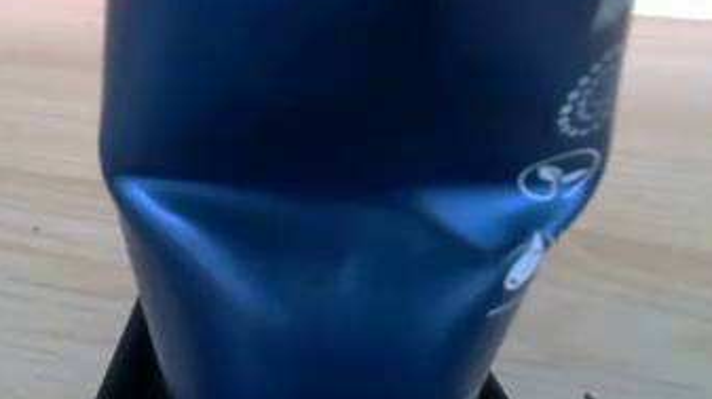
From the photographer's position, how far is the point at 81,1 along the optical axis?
44.0cm

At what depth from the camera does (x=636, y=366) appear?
0.777ft

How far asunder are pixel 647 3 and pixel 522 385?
295mm

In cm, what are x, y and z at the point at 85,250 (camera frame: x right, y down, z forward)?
(-10.3, 1.9, 25.1)

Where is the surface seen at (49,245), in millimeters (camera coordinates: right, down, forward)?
(-117, 17, 251)

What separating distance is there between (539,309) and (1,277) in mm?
192

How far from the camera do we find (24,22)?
0.41 metres

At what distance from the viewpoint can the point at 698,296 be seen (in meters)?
0.27

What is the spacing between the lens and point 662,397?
0.748ft

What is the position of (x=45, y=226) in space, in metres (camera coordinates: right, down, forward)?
(-0.123, 0.010, 0.259)

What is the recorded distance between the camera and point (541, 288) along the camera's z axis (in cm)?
26.0

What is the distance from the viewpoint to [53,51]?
381mm

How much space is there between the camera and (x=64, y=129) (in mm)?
317

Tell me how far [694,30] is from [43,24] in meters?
0.38

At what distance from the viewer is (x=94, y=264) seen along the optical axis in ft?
0.80
